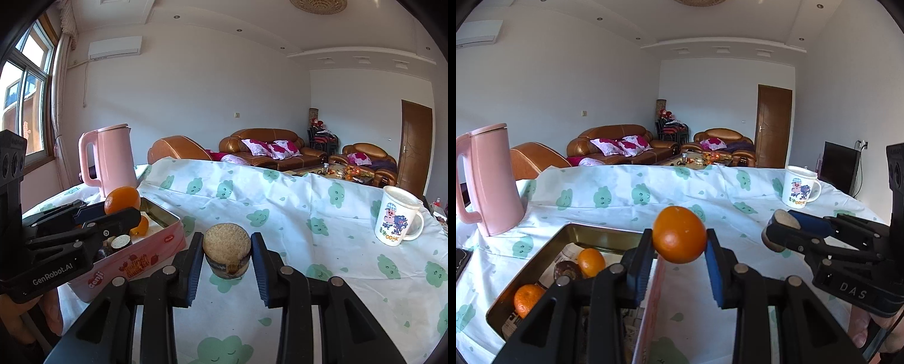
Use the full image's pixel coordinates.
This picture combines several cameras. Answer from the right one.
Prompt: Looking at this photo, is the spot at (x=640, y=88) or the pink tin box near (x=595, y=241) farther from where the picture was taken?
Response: The spot at (x=640, y=88)

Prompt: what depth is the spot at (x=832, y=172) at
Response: Approximately 1.41 meters

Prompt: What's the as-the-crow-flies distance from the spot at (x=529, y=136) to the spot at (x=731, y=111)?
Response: Approximately 4.11 meters

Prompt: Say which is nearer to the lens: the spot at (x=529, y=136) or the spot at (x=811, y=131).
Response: The spot at (x=529, y=136)

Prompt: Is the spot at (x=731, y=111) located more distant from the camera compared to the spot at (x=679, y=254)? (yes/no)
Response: Yes

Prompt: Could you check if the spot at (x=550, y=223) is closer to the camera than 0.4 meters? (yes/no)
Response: Yes

